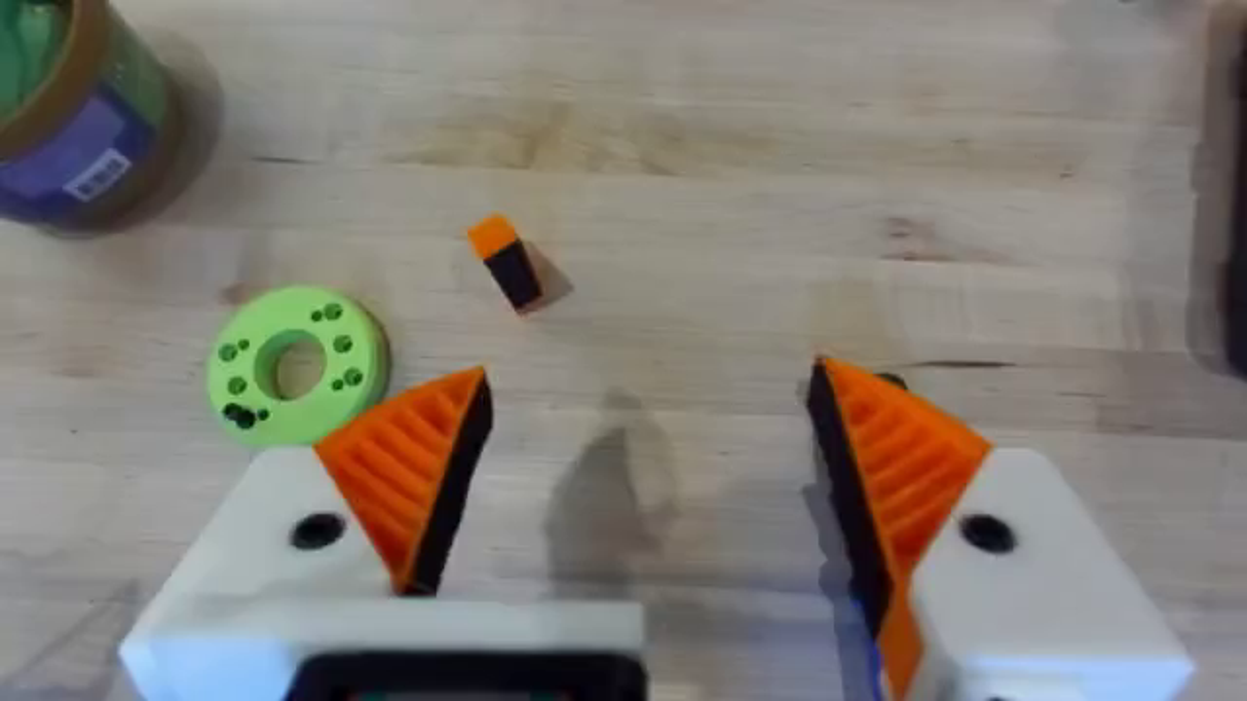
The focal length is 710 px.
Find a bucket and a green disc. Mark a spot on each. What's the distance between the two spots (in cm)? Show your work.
Bucket: pixel (92, 129), depth ≈ 35.4 cm
Green disc: pixel (297, 314), depth ≈ 37.6 cm
Offset in the image plane ≈ 13.0 cm
Depth offset = 37.6 - 35.4 = 2.2 cm
Total distance = √(offset in the image plane² + depth offset²) = √(13.0² + 2.2²) = 13.2 cm
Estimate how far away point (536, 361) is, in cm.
38.8
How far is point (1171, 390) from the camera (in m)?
0.378
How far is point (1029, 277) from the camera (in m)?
0.395
